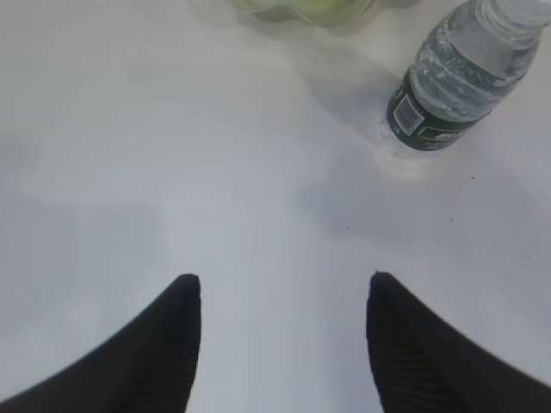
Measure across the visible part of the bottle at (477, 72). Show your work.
True size ≈ 5.7 cm
Edges: (434, 29), (503, 98)
Size in the image = sqrt((503 - 434)^2 + (98 - 29)^2) = 98 px
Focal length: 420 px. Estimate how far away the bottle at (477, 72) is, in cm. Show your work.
Depth = focal length * true size / size in the image = 420 * 5.7 / 98 = 24.4 cm
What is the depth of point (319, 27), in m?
0.38
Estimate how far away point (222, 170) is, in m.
0.34
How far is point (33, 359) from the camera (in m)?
0.30
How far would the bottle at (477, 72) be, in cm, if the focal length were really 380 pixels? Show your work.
Depth = focal length * true size / size in the image = 380 * 5.7 / 98 = 22.1 cm
